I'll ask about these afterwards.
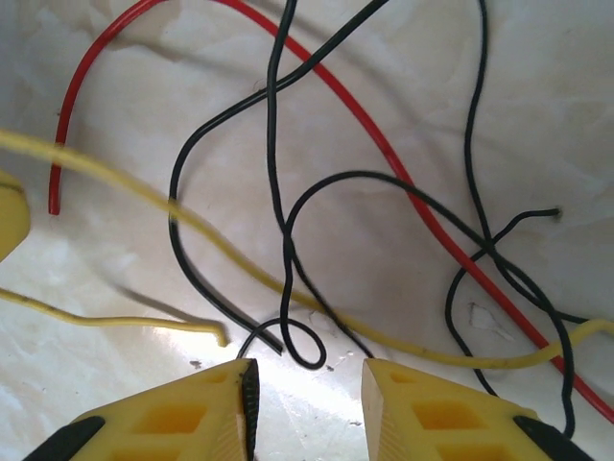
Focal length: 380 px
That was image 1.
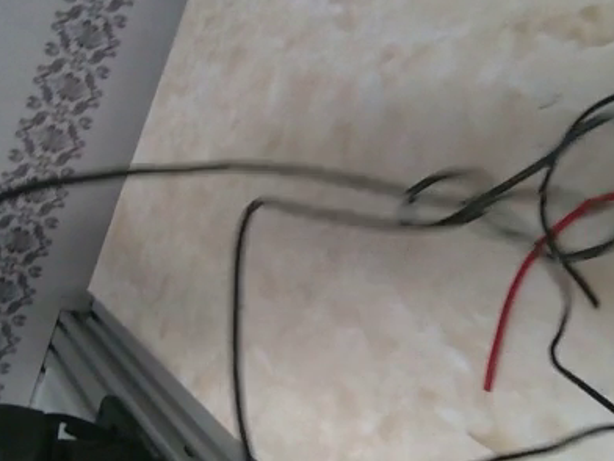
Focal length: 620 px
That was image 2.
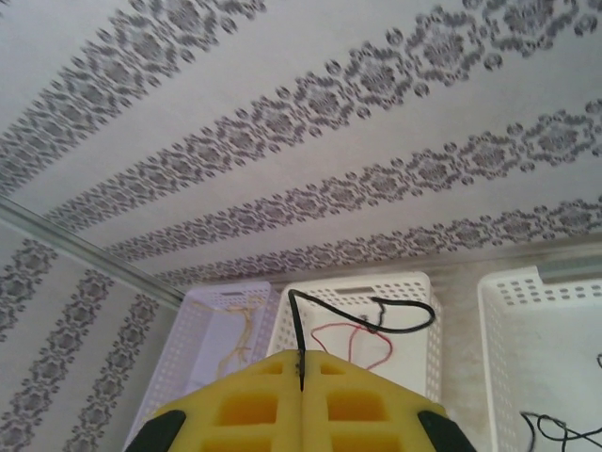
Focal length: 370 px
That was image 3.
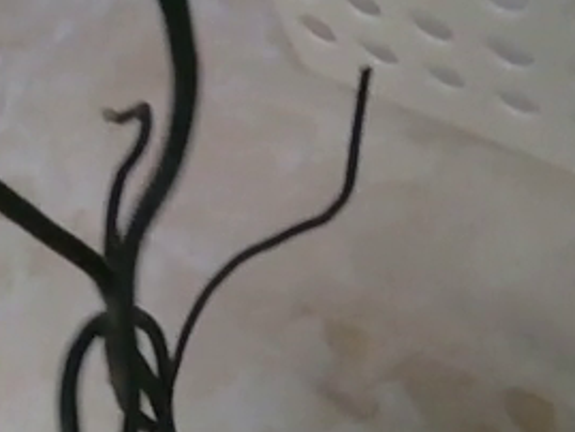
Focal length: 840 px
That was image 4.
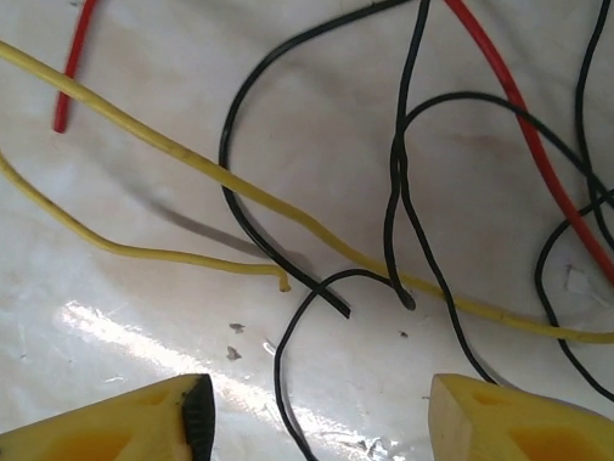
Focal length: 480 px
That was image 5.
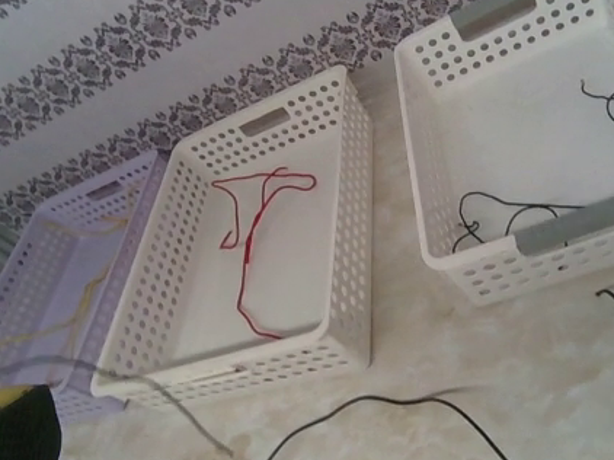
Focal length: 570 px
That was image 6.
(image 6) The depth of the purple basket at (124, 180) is 0.802 m.
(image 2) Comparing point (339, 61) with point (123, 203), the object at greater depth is point (123, 203).
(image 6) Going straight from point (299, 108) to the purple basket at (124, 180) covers 0.290 m.
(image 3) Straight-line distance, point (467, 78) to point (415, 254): 0.305 m.
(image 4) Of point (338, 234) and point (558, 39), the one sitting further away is point (338, 234).
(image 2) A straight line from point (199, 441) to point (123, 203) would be 0.314 m long.
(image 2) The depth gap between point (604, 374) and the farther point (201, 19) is 0.411 m.
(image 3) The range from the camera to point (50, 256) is 0.773 m.
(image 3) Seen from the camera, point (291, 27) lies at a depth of 0.309 m.
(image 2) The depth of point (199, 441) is 0.442 m.
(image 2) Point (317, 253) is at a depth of 0.384 m.
